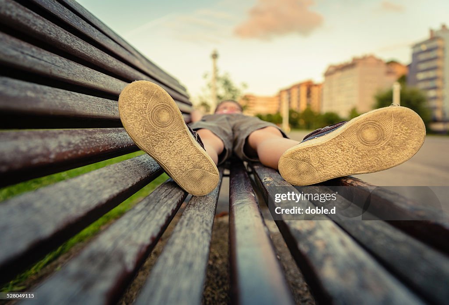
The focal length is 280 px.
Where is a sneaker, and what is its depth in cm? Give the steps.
Pixel: (354, 146)
Edge pixels: (279, 170), (423, 125)
Span in the image = √((423 - 279)² + (170 - 125)²) = 151 px
True span ≈ 20.4 cm
Depth = focal length × true span / span in the image = 280 × 20.4 / 151 = 37.8 cm
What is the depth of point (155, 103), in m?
0.352
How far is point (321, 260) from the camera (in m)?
0.237
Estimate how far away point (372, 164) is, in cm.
38.6
